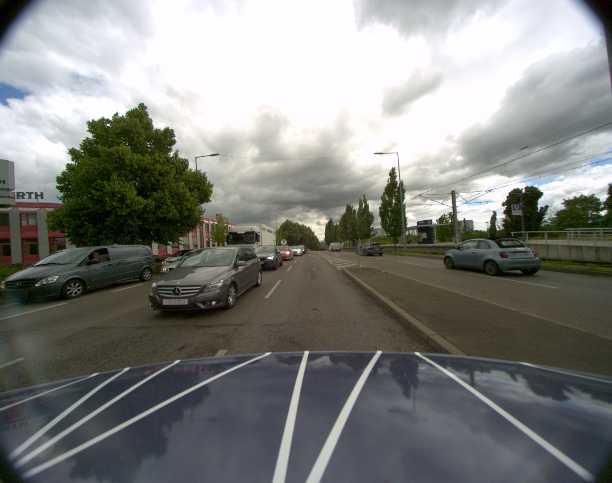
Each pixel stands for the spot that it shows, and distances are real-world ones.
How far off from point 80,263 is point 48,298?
4.77ft

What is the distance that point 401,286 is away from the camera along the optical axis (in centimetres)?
706

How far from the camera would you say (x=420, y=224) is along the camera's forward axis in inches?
1295

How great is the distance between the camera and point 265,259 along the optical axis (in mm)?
12397

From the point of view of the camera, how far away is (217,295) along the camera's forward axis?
4.75m

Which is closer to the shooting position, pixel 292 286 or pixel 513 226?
pixel 292 286

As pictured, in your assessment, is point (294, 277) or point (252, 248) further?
point (252, 248)

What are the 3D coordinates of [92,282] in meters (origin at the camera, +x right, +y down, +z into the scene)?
(-7.97, 1.43, 8.00)

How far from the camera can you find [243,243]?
58.9ft

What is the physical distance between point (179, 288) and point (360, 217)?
3547 cm

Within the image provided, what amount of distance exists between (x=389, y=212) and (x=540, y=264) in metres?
19.5

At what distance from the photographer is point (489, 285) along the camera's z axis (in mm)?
7468

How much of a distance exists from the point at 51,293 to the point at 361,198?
37242mm

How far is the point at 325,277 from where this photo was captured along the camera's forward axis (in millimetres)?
10185

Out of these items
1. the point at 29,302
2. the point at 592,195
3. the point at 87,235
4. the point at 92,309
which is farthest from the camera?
the point at 592,195

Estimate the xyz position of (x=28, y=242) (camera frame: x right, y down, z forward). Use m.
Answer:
(-32.46, -0.21, 25.01)

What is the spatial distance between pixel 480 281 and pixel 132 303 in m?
12.1

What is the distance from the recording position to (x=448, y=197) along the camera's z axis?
25.9m

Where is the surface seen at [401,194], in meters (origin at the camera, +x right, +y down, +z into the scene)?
(11.23, -5.86, 25.74)

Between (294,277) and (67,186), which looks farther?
(67,186)

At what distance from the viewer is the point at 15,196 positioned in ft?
51.5

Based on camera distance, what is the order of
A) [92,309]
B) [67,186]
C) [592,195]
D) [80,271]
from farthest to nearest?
[592,195] > [67,186] > [80,271] > [92,309]

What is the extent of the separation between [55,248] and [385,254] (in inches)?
1498
